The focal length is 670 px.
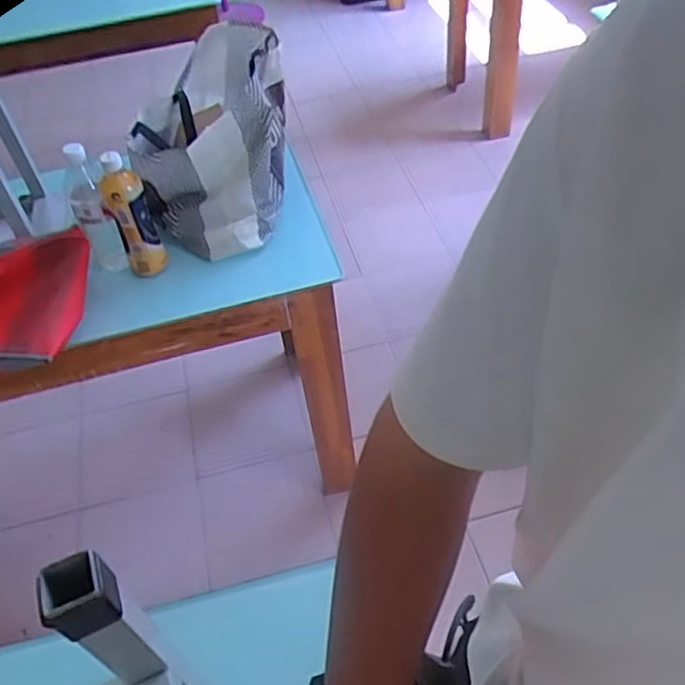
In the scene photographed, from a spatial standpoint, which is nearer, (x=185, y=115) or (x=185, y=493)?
(x=185, y=115)

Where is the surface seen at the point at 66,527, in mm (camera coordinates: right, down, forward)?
(-715, 479, 1730)

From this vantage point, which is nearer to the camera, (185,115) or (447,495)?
(447,495)

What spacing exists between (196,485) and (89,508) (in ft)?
0.930

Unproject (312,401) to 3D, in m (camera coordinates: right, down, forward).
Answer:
(-0.064, 0.126, 1.440)

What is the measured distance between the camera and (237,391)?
1872mm

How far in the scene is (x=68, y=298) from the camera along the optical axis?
1.084m

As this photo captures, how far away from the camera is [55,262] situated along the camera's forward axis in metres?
1.097

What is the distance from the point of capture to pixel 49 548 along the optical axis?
5.578 feet

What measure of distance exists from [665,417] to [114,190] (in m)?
1.010

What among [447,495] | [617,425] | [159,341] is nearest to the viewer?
[617,425]

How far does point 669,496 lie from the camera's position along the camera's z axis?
216mm

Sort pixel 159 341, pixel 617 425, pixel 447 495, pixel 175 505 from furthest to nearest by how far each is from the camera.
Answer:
pixel 175 505 → pixel 159 341 → pixel 447 495 → pixel 617 425

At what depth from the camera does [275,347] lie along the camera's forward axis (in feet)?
6.671

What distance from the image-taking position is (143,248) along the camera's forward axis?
115.2 cm

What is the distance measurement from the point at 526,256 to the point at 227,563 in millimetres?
1654

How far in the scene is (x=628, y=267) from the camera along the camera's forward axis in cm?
21.5

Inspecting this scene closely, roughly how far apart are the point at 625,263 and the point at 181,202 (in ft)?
3.444

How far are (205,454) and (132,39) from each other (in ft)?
4.850

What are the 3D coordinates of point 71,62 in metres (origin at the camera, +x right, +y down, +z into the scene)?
(-0.997, -1.031, 2.463)

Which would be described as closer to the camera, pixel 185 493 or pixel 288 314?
pixel 288 314

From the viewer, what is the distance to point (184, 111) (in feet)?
3.834

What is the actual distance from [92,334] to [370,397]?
96.8cm
